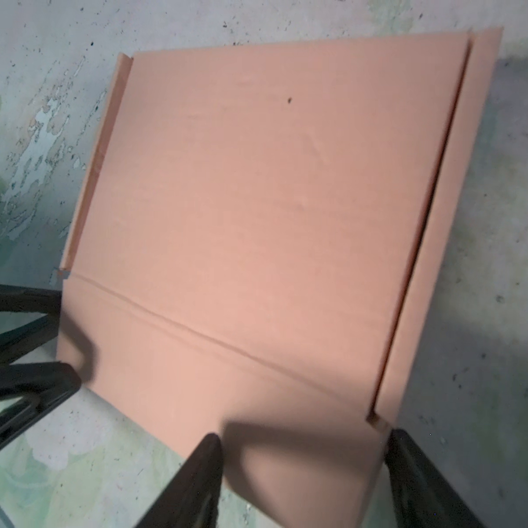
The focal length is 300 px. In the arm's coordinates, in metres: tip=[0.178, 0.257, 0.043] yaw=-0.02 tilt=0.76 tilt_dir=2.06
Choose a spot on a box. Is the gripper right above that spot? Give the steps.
Box: pixel (257, 243)
Spot straight below the gripper: (297, 446)
Gap right in the picture ~ -0.009 m
Gap up in the picture ~ 0.061 m
Picture right, in the arm's axes = (cos(yaw), sin(yaw)) = (cos(-0.02), sin(-0.02)) = (1.000, -0.020)
Picture up, in the arm's axes = (-sin(yaw), cos(yaw)) = (0.020, 1.000)
Move = gap right * picture right + gap up * picture up = -0.009 * (1.000, -0.020) + 0.061 * (0.020, 1.000) = (-0.008, 0.061) m
Goal = tip + move = (0.178, 0.257) + (-0.008, 0.061) = (0.170, 0.318) m
Length of the move = sqrt((-0.008)**2 + 0.061**2) = 0.062 m
Lined up (within 0.02 m)? 0.062 >= 0.02, so no
